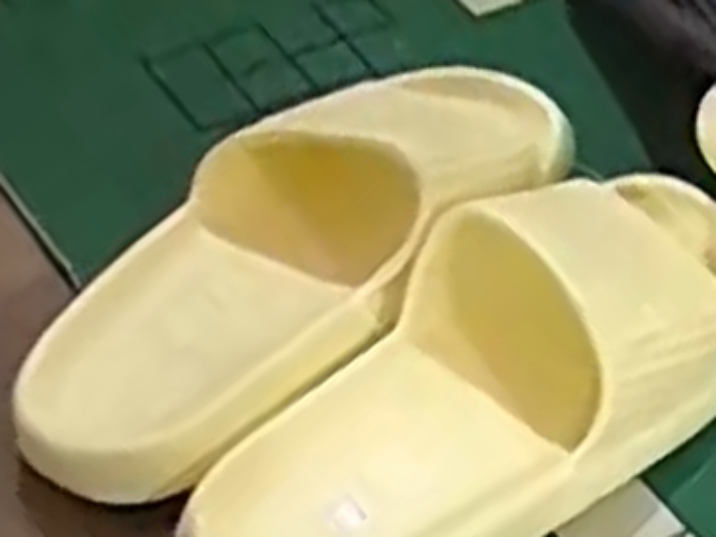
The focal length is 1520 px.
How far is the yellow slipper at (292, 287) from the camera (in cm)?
54.5
